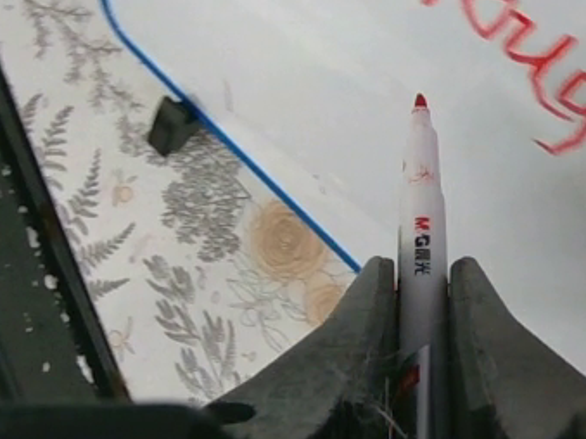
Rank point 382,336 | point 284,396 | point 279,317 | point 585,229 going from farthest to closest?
1. point 279,317
2. point 585,229
3. point 382,336
4. point 284,396

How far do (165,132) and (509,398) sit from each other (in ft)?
0.977

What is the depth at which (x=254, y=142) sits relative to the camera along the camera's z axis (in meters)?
0.337

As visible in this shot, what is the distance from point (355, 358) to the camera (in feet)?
0.306

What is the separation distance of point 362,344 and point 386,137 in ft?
0.569

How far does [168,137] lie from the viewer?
1.177ft

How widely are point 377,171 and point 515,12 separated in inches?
3.99

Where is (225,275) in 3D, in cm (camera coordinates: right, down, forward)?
(-3.1, 2.7, 38.1)

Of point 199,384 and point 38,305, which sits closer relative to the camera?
point 199,384

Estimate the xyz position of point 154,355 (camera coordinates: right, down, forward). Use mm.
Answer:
(-67, 67, 393)

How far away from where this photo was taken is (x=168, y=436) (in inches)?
1.39

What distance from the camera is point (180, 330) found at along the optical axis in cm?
38.9

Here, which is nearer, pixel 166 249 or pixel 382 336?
pixel 382 336

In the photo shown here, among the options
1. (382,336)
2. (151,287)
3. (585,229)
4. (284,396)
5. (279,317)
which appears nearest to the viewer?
(284,396)

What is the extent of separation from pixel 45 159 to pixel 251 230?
0.120 meters

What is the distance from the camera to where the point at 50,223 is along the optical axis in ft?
1.366

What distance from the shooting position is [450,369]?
0.120 meters

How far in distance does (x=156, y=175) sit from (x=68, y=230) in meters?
0.056

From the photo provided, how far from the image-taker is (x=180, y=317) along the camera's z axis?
15.31 inches

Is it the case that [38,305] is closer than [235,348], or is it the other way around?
[235,348]

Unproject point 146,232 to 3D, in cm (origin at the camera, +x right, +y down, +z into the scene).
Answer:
(-7.2, 0.6, 39.6)

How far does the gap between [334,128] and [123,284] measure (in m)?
0.167

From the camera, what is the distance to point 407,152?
0.168 meters
